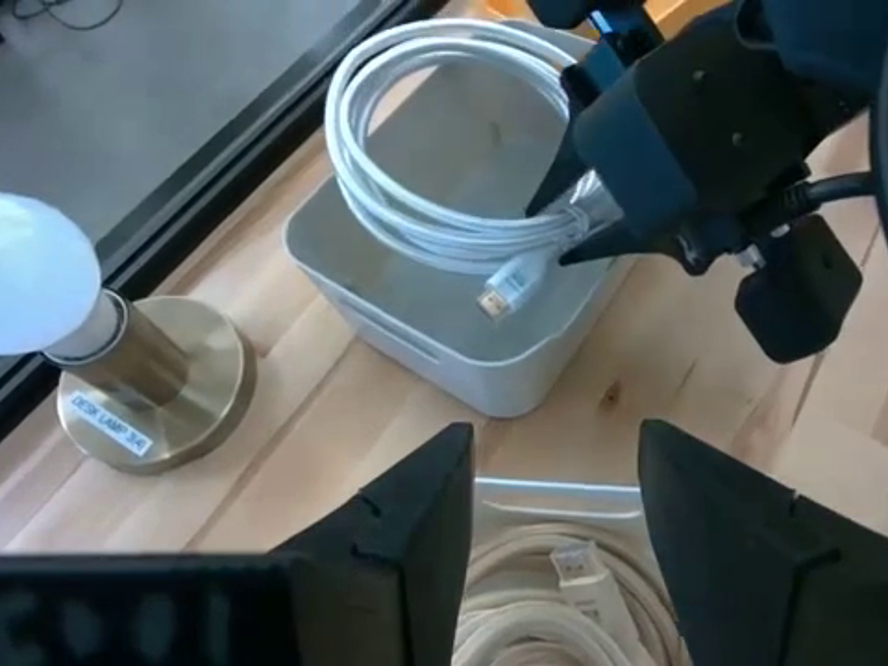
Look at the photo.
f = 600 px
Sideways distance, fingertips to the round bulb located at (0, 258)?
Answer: 7 inches left
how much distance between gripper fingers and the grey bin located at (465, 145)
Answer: 11 inches
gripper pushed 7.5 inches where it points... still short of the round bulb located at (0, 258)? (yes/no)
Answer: no
